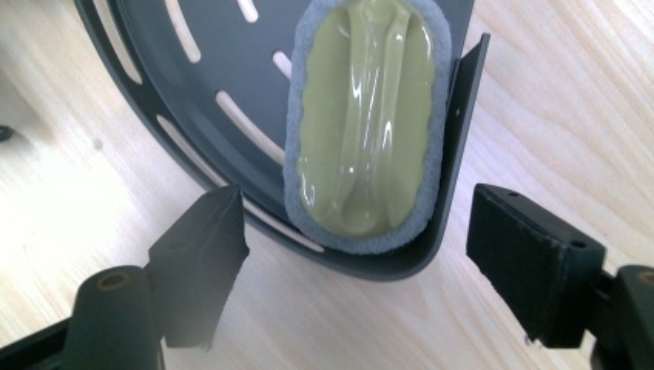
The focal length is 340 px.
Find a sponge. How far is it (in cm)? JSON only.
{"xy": [374, 215], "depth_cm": 15.4}
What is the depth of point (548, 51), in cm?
18.4
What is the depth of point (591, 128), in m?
0.187
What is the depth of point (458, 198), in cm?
19.4
